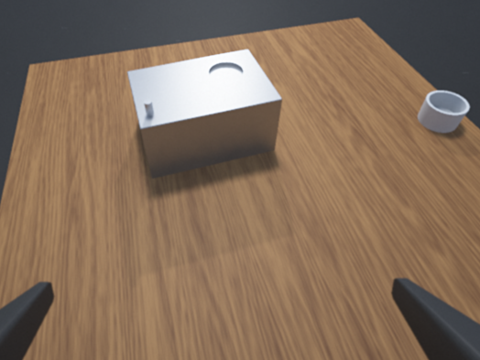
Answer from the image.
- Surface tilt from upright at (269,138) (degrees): 0°
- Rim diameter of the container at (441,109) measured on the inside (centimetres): 3 cm
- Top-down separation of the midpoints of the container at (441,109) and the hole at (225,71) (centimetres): 21 cm
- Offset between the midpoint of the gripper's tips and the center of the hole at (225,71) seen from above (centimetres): 23 cm
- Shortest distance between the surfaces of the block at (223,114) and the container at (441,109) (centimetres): 15 cm
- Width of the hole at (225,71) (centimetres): 3 cm
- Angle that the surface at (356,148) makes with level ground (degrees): 0°
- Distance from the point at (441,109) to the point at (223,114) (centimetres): 23 cm
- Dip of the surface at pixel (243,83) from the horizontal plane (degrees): 1°
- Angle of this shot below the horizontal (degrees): 50°
